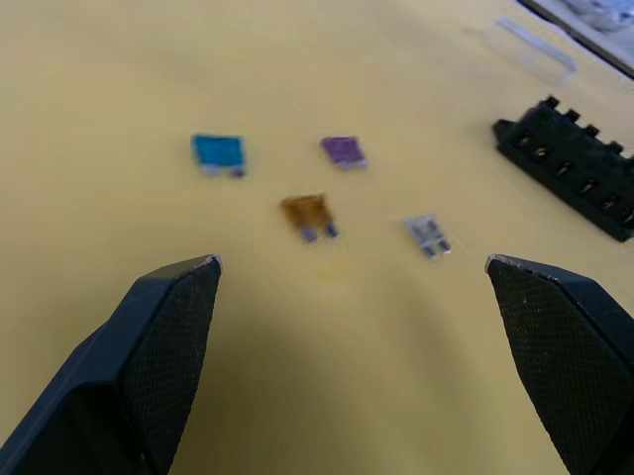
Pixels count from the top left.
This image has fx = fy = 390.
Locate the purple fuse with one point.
column 344, row 151
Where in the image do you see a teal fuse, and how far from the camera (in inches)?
column 219, row 151, 6.2in
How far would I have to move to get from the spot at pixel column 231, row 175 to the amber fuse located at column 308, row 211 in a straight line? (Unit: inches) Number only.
1.4
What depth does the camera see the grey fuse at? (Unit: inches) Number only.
6.8
